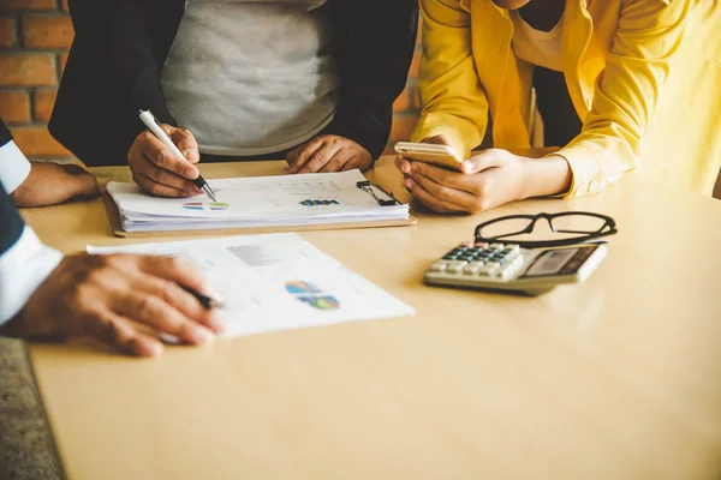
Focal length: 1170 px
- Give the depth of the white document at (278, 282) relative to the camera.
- 104.6 cm.
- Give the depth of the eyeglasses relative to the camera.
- 126.0 cm.
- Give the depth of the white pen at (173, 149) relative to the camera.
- 127.6 cm.
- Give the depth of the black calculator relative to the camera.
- 106.4 cm.
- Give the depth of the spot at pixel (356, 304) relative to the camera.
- 102.1 cm.
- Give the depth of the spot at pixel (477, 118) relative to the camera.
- 158.8 cm.
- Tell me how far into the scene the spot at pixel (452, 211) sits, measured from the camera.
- 130.4 cm.
